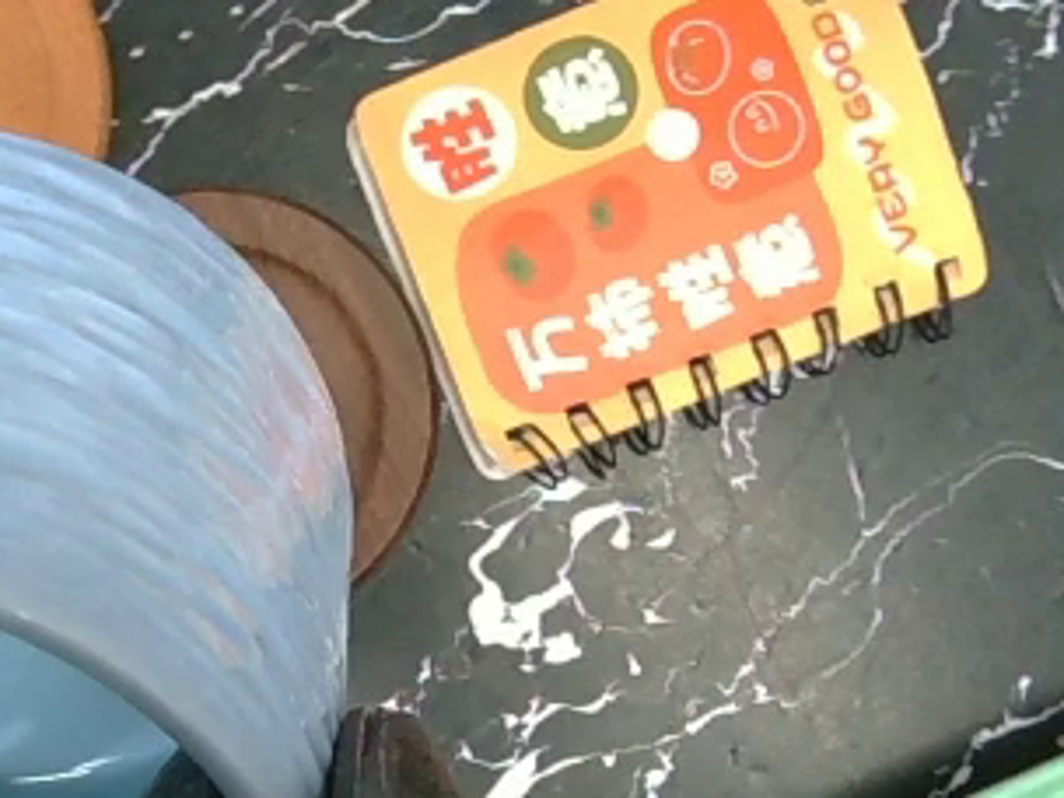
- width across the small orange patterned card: 4.1 inches
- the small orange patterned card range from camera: 10.4 inches
